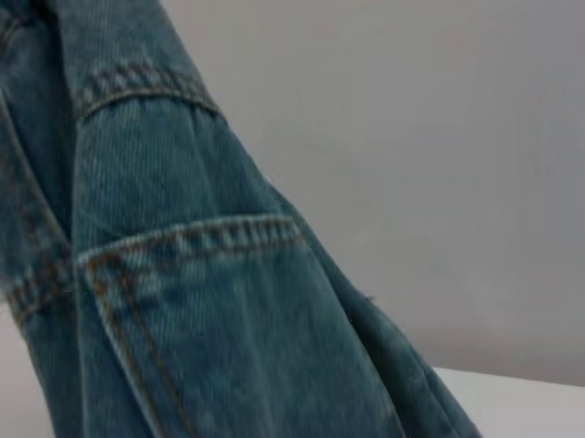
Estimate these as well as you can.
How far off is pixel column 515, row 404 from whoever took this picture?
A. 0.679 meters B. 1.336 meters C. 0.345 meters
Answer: C
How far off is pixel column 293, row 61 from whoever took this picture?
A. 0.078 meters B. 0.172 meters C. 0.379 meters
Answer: C
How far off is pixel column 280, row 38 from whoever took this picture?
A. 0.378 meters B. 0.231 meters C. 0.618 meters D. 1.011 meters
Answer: A
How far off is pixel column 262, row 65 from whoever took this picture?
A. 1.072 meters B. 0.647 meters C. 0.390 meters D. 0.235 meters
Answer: C
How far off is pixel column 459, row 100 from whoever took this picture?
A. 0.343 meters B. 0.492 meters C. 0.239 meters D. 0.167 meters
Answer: A
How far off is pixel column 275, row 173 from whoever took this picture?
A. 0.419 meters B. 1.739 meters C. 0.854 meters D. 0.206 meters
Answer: A
